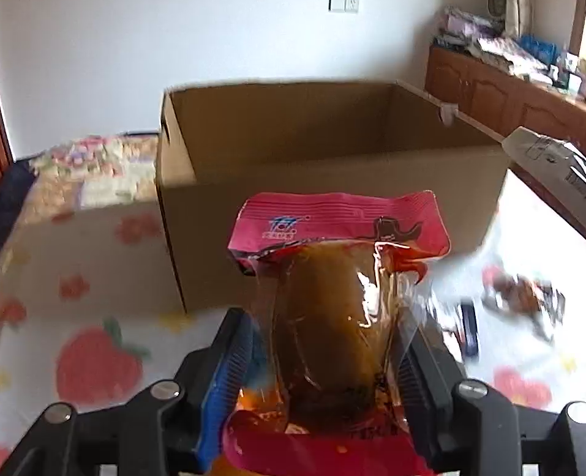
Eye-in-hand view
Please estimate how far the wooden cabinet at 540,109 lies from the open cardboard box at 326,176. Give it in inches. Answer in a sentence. The distance separating the wooden cabinet at 540,109 and the open cardboard box at 326,176 is roughly 62 in.
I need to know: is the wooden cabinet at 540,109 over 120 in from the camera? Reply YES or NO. NO.
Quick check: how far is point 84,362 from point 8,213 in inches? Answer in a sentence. The actual distance between point 84,362 and point 8,213 is close to 29 in.
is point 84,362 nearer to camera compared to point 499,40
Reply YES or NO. YES.
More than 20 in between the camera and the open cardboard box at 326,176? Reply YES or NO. NO.
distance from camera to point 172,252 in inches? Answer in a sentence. The depth at point 172,252 is 10 in.
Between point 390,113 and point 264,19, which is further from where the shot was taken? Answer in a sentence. Between point 390,113 and point 264,19, the one that lies farther from the camera is point 264,19.
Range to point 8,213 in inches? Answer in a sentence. Point 8,213 appears at a camera distance of 28 in.
